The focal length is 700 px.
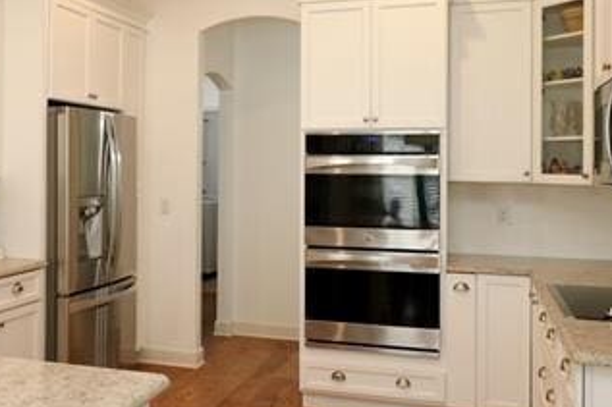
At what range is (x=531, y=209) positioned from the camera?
14.3 feet

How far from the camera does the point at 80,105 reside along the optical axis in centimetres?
407

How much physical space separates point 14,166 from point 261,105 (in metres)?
2.64

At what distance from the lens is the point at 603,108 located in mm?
2928

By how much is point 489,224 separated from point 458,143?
62 centimetres

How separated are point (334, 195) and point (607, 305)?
1.50m

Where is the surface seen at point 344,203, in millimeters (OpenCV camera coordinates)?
(207, -4, 3983)

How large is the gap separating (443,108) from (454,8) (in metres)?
0.64

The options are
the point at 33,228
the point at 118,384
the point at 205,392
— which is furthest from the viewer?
the point at 205,392

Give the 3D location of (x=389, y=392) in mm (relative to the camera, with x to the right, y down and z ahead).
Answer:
(445, 1046, 4026)

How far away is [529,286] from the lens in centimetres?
381

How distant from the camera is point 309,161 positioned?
159 inches

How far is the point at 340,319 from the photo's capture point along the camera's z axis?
4.04 metres

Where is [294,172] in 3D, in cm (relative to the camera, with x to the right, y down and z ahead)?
(-11, -26, 584)

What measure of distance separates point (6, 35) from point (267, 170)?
2698mm

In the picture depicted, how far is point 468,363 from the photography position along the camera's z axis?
3.93 m

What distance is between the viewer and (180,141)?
4.91 m

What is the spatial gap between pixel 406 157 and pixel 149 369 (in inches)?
93.8

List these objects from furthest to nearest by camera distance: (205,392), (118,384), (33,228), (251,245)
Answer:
(251,245) → (205,392) → (33,228) → (118,384)

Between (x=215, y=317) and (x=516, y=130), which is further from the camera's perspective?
(x=215, y=317)

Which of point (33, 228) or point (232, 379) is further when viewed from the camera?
point (232, 379)

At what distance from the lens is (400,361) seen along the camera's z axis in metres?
3.99

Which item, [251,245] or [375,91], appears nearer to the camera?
[375,91]
